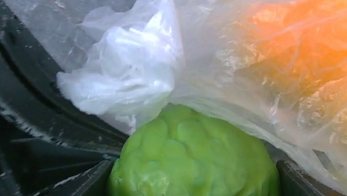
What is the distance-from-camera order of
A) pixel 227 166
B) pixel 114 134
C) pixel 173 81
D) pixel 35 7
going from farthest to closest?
pixel 35 7 → pixel 114 134 → pixel 173 81 → pixel 227 166

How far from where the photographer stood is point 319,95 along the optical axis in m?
0.16

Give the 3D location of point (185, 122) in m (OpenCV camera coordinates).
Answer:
(0.005, 0.009, 0.121)

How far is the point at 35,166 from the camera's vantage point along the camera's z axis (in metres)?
0.17

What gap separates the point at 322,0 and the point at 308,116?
0.06 m

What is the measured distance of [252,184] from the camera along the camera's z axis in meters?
0.11

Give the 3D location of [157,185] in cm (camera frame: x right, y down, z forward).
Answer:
(-0.5, 2.9, 10.5)

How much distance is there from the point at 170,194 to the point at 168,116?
0.109ft

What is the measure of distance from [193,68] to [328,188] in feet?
0.26

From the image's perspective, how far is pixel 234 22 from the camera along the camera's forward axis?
163 mm

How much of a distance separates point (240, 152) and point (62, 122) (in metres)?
0.09

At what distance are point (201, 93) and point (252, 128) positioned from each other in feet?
0.09

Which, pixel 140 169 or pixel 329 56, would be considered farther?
pixel 329 56

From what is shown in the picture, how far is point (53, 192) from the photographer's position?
0.10m

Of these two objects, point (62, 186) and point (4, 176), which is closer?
point (62, 186)

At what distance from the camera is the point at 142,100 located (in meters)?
0.15

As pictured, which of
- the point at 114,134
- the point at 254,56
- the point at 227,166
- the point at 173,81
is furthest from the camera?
the point at 114,134

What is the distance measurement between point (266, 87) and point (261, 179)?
0.06 meters

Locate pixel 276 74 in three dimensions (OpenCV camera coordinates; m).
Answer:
(0.052, -0.012, 0.160)

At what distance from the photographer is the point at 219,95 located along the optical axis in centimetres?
14.8

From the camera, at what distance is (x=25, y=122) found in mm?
135

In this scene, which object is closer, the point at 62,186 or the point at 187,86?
the point at 62,186

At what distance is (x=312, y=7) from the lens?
165mm
